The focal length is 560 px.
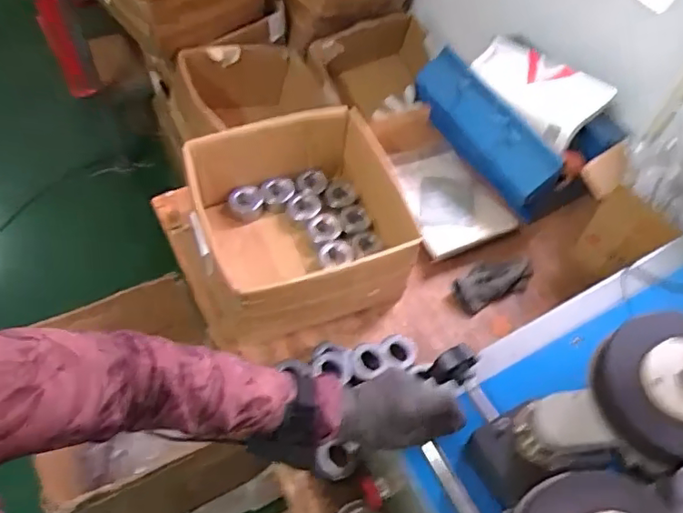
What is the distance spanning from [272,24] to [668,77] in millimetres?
901

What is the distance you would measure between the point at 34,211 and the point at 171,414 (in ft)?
5.694

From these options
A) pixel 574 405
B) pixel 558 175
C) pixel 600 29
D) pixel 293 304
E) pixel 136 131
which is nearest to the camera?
pixel 574 405

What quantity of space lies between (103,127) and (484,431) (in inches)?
68.93

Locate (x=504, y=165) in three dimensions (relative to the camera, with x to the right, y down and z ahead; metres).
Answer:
(0.302, -0.167, 1.042)

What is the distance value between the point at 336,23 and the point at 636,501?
1.237 meters

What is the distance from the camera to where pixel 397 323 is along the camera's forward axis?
3.250ft

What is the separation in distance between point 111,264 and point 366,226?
125.8 centimetres

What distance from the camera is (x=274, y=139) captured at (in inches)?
40.00

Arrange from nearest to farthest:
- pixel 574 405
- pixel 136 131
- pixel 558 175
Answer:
pixel 574 405 < pixel 558 175 < pixel 136 131

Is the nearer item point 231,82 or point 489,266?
point 489,266

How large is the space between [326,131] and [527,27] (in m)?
0.756

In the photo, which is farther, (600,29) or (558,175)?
(600,29)

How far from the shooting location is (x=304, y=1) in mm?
1309

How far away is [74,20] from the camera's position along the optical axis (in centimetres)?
177.5

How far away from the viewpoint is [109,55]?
1.807 m

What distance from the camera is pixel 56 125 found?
1.957 meters

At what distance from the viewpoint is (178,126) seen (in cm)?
151.7

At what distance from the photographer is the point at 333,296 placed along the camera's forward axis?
89.1 centimetres

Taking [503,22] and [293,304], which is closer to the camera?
[293,304]

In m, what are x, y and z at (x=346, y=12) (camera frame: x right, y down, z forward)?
(0.012, -0.586, 1.353)

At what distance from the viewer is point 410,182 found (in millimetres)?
1123

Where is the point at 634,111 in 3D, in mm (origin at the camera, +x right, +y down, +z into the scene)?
(543, -268, 1042)
